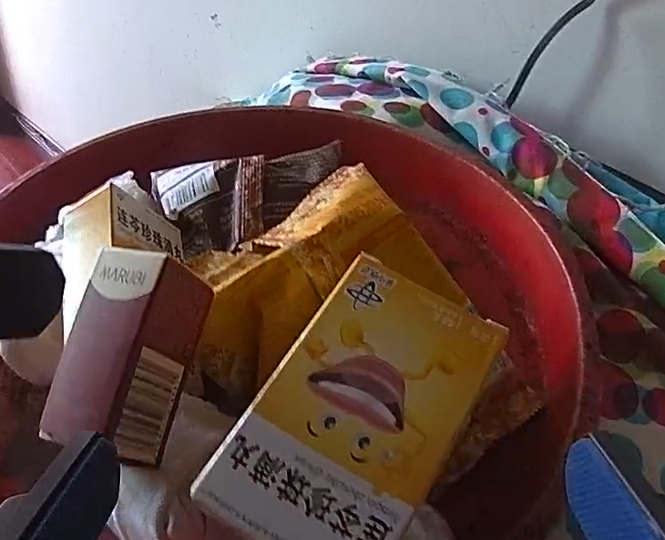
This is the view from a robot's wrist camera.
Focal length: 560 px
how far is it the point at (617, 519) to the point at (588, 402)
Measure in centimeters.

Approx. 11.4 cm.

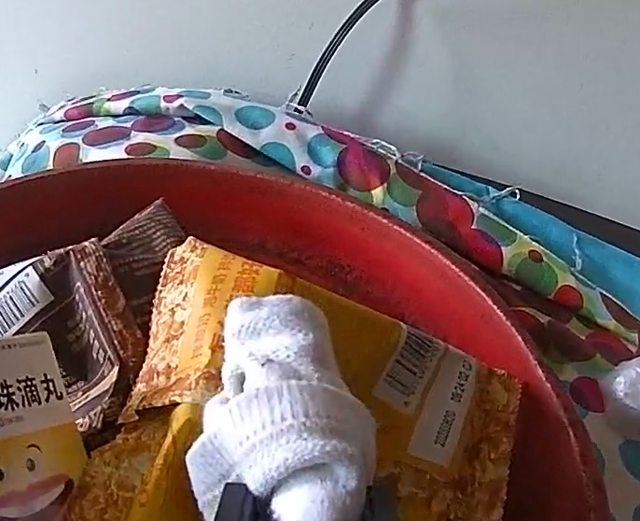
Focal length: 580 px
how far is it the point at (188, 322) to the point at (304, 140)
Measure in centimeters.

Approx. 19.3 cm.

